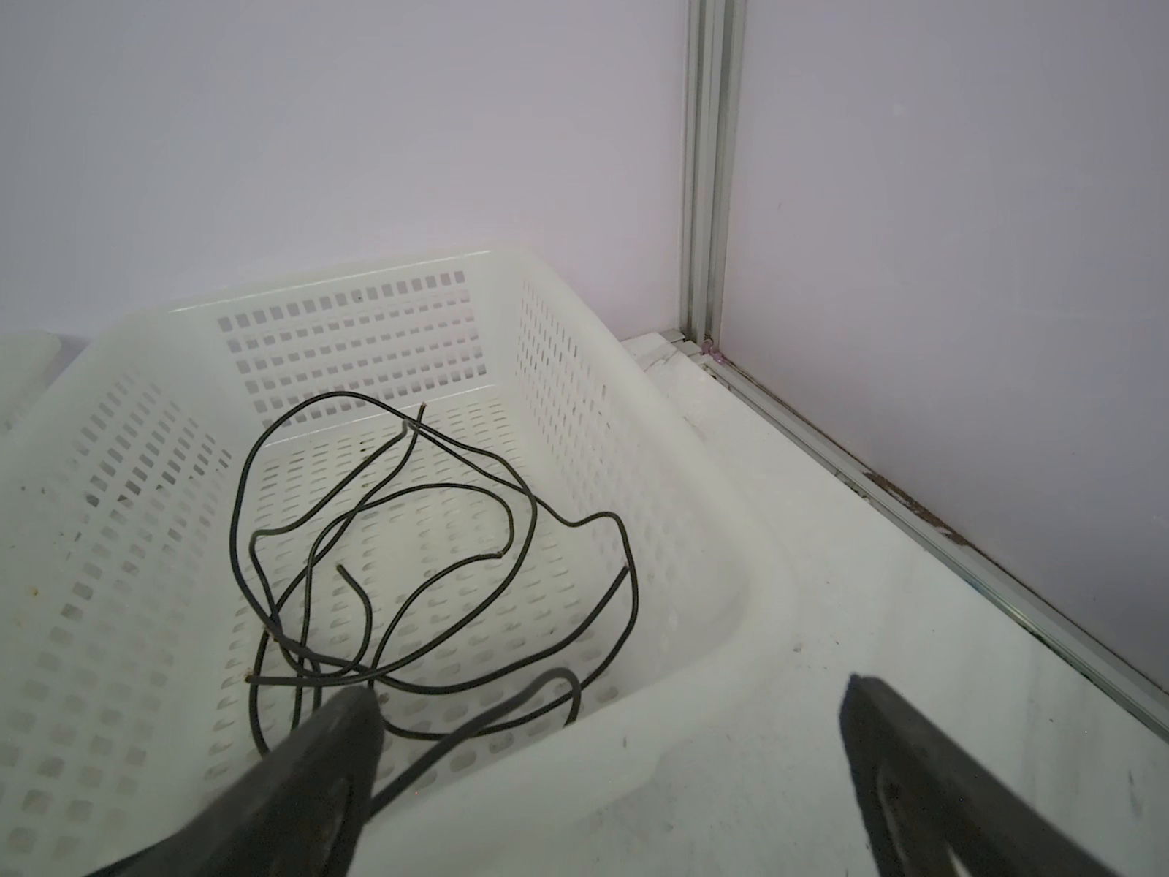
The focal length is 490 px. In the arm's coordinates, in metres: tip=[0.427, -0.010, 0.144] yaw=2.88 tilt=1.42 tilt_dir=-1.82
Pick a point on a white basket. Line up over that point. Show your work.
White basket: pixel (85, 641)
Spot straight below the gripper: (608, 764)
Gap right in the picture ≈ -0.204 m
Gap up in the picture ≈ 0.062 m
Picture right, in the arm's axes = (cos(yaw), sin(yaw)) = (cos(2.88), sin(2.88)) = (-0.966, 0.259)
Picture up, in the arm's axes = (-sin(yaw), cos(yaw)) = (-0.259, -0.966)
Move = gap right × picture right + gap up × picture up = -0.204 × (-0.966, 0.259) + 0.062 × (-0.259, -0.966) = (0.181, -0.113) m
Goal = tip + move = (0.427, -0.010) + (0.181, -0.113) = (0.608, -0.123) m
Length of the move = √(0.181² + (-0.113)²) = 0.213 m
Lined up already (within 0.02 m)? 0.213 ≥ 0.02, so no
